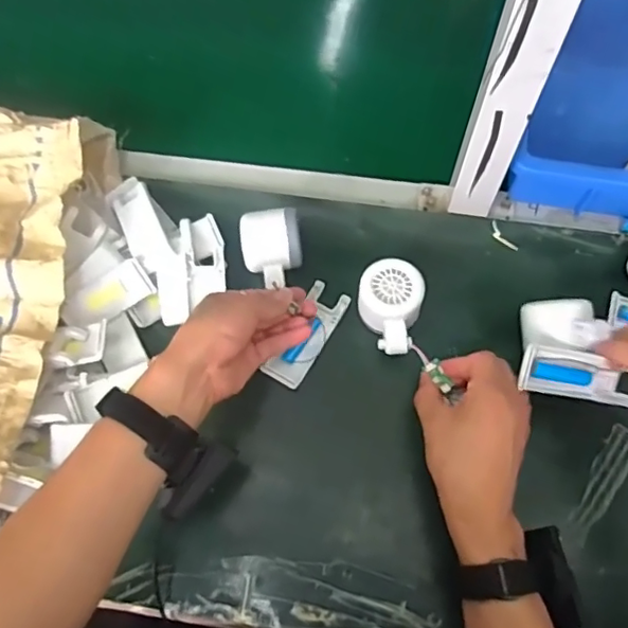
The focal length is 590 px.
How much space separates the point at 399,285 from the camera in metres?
0.531

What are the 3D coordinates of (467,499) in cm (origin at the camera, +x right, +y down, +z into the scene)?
(11.1, 13.4, 42.4)

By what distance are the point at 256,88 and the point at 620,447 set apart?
2.197 feet

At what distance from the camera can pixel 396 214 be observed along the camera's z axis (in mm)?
620

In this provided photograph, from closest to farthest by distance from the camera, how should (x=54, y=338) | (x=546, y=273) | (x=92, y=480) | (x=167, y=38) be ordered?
(x=92, y=480), (x=54, y=338), (x=546, y=273), (x=167, y=38)

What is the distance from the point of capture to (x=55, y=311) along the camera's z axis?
54.1cm

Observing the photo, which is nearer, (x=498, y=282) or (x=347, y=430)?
(x=347, y=430)

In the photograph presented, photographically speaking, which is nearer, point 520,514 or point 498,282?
point 520,514

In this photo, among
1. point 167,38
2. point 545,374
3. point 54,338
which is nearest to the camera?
point 545,374

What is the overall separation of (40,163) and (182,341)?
0.273 metres

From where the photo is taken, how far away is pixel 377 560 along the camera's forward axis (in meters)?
0.490

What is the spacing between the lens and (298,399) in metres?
0.544

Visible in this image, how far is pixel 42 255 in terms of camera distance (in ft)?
1.753

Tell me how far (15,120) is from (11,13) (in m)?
0.204

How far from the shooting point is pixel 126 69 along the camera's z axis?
74.9 cm

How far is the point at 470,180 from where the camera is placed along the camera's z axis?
554mm

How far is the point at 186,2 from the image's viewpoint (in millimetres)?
799

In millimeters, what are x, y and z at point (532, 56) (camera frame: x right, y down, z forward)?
(154, -182, 415)

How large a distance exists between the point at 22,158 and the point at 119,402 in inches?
11.97

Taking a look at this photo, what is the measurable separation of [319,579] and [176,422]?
18.2cm

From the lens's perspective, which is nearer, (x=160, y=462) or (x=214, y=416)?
(x=160, y=462)

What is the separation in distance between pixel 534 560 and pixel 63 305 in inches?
17.82

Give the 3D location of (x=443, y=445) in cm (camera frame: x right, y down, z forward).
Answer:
(9.9, 10.0, 44.8)
